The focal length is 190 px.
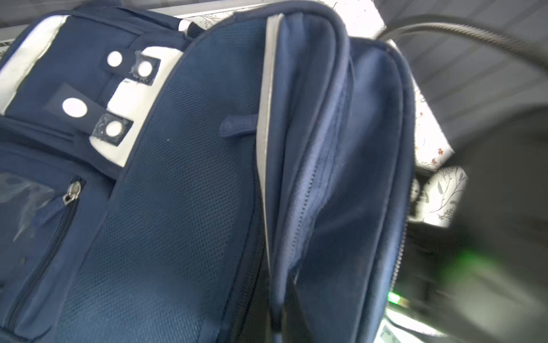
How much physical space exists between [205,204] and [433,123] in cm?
56.0

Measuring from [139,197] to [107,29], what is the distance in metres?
0.18

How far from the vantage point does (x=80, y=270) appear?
12.0cm

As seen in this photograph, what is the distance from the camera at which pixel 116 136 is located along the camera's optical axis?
16.6 centimetres

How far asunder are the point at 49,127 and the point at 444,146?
2.205ft

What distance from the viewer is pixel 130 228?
0.408ft

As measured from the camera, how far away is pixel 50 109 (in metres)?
0.17

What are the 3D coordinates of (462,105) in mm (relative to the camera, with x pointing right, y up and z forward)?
(456, 150, 464)

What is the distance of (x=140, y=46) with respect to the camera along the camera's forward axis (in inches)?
7.34

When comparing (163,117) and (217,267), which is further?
(163,117)

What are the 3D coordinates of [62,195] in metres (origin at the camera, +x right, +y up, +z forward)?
(-0.177, -0.019, 0.160)

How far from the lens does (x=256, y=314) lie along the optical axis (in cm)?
6.7

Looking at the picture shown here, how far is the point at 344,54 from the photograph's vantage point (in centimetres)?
7.1

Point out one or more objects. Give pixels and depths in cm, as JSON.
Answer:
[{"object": "student bag", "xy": [177, 208], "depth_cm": 12.5}]

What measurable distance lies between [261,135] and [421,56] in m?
0.62

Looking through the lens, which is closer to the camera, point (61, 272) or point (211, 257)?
point (211, 257)

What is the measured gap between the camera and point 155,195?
13.2 cm

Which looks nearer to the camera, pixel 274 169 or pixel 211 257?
pixel 274 169
